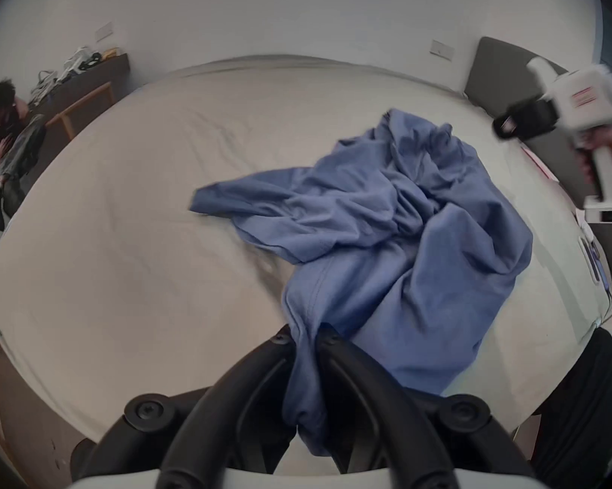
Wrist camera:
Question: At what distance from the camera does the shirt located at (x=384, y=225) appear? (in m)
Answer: Roughly 0.187 m.

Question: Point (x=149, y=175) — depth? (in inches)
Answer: Roughly 10.2 in.

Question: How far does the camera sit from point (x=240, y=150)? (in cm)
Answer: Roughly 29.9 cm.

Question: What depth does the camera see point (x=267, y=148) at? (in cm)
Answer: Roughly 30.4 cm.

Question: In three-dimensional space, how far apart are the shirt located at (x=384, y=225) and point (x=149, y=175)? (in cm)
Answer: Roughly 33.4 cm.

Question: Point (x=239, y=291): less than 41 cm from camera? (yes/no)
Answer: Yes.

